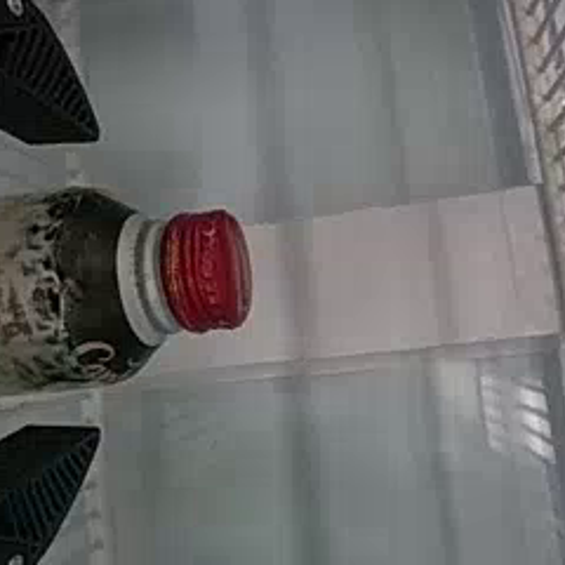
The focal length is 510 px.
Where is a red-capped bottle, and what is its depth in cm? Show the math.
Location: (29, 290)
Endpoints: (39, 197), (61, 382)
Apparent size = √((61 - 39)² + (382 - 197)²) = 186 px
Real size ≈ 5.6 cm
Distance = focal length × real size / apparent size = 510 × 5.6 / 186 = 15.4 cm
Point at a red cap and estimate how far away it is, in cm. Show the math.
Location: (203, 253)
Endpoints: (198, 215), (212, 327)
Apparent size = √((212 - 198)² + (327 - 215)²) = 113 px
Real size ≈ 3.4 cm
Distance = focal length × real size / apparent size = 510 × 3.4 / 113 = 15.3 cm
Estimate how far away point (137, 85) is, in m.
0.347
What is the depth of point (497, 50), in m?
0.308
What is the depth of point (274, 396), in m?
0.318
